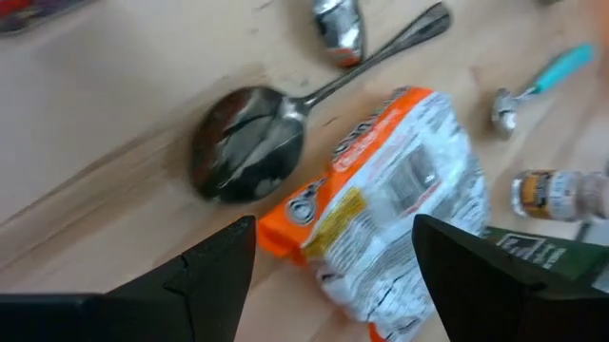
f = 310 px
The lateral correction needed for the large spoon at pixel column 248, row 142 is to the left.
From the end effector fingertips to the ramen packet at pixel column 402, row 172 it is 48 millimeters.
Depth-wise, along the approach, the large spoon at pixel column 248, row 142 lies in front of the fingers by 14 millimeters.
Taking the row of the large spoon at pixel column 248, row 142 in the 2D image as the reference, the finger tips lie below it.
